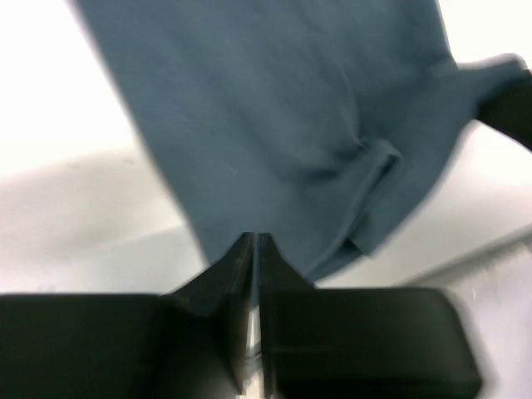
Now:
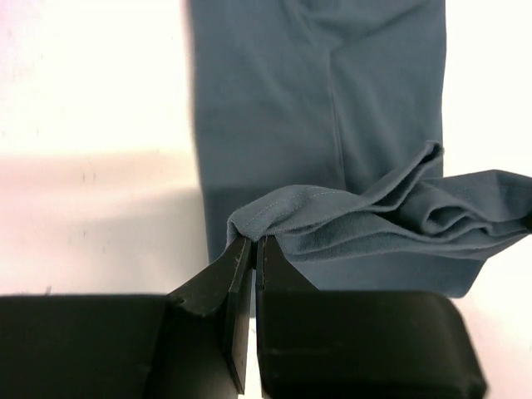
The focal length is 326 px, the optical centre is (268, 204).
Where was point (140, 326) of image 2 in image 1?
on the gripper
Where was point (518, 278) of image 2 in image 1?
out of view
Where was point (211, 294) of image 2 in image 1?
on the gripper
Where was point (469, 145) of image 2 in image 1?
out of view
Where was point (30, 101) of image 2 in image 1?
out of view
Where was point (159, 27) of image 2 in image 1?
out of view
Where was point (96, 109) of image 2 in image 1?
out of view
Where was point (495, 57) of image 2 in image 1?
out of view
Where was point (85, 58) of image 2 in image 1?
out of view
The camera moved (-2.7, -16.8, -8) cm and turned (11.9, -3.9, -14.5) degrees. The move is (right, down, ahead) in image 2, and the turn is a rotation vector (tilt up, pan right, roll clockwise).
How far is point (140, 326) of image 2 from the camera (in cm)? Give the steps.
Match in image 1: it moves with the camera, so can't triangulate
Depth by eye ~ 3.7 cm
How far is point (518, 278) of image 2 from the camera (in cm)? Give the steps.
Match in image 1: out of view, so can't triangulate
Depth by eye ~ 32.5 cm
